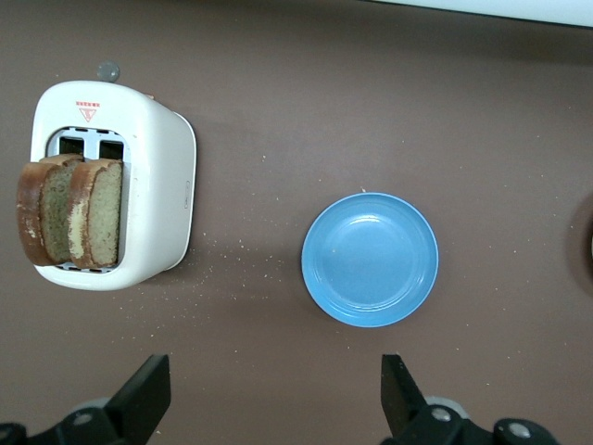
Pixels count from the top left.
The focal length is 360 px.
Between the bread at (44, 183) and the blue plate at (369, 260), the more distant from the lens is the blue plate.
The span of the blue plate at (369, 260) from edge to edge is 19.7 cm.
